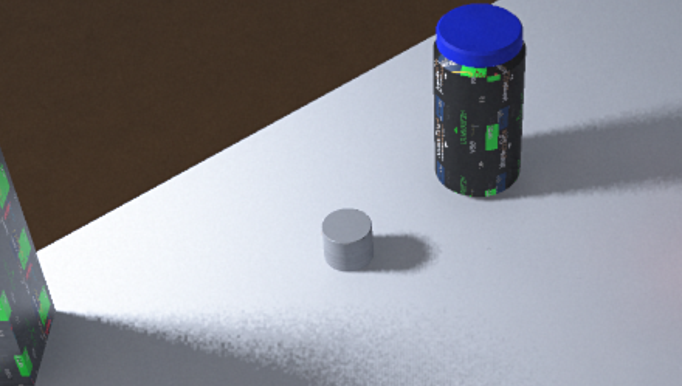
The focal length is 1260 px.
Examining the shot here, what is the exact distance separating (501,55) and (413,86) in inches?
8.74

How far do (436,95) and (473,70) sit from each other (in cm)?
5.3

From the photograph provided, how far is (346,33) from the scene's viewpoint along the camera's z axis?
2609 millimetres

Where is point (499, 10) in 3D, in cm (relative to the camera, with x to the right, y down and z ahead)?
(12.5, -14.3, 99.5)

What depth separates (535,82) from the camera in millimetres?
1168

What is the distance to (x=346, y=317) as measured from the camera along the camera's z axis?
972mm

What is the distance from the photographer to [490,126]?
1.00 meters

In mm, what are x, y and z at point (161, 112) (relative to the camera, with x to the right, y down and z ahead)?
(-342, -153, 2457)

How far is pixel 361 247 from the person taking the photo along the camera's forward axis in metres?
0.99

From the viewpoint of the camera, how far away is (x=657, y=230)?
1.02 m

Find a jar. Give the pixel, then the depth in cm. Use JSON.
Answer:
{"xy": [478, 99], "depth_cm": 98.2}

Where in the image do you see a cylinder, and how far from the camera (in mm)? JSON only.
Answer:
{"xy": [347, 239], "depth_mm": 987}

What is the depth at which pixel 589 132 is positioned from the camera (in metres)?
1.11

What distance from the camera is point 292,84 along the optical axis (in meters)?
2.50
